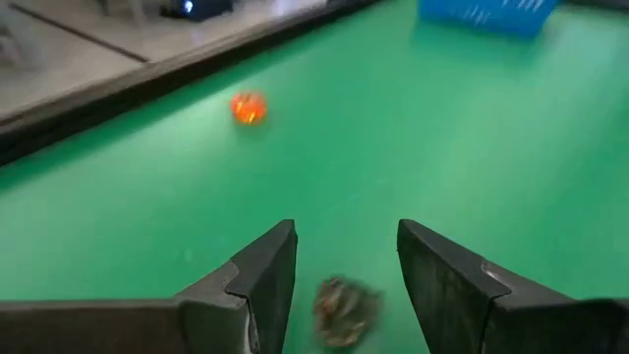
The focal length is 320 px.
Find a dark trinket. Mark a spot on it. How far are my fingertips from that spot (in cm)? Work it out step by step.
Where the fingertips would meet: at (347, 235), depth: about 11.0 cm
Dark trinket: at (346, 311), depth: about 12.0 cm
Forward = object depth - fingertip depth = 12.0 - 11.0 = 1.0 cm
Right of the fingertips: about 0.1 cm
Down from the fingertips: about 3.0 cm
Total distance = sqrt(forward^2 + right^2 + down^2) = sqrt(1.0^2 + 0.1^2 + 3.0^2) = 3.2 cm
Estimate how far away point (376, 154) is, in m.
0.20
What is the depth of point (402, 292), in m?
0.13
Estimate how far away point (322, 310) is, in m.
0.12
